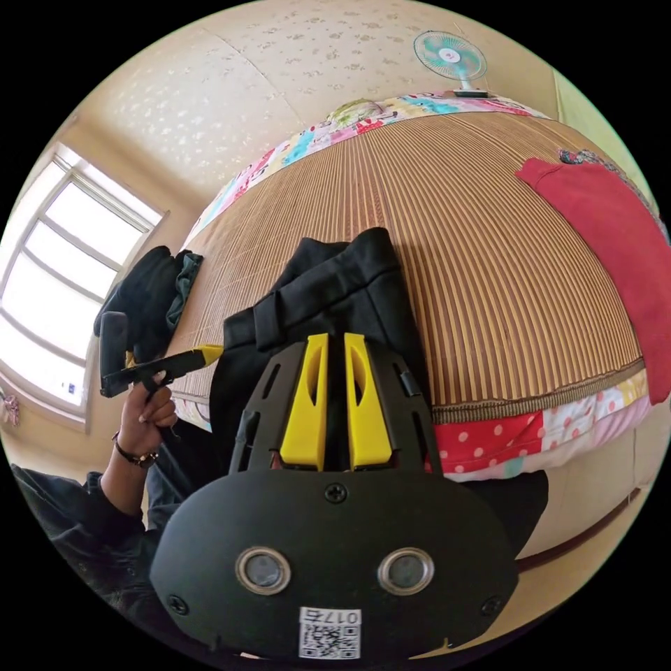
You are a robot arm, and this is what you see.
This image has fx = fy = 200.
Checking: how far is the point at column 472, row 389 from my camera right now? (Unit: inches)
4.5
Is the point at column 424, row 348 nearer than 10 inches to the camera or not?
Yes
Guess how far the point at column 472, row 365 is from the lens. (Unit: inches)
4.7
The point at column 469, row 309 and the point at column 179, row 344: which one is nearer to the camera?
point at column 469, row 309
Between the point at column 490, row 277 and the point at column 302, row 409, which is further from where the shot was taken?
point at column 490, row 277
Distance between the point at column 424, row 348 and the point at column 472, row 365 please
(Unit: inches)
1.5
